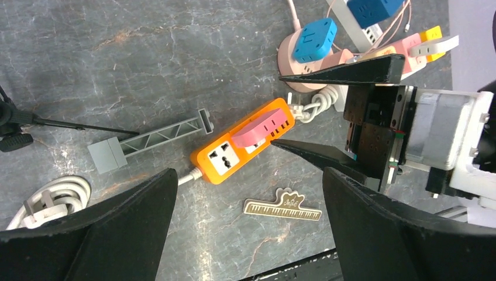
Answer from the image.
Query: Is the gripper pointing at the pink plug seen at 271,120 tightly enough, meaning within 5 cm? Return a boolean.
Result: False
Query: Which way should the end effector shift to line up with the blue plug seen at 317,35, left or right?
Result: Right.
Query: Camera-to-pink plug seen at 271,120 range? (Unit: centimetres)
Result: ~29.7 cm.
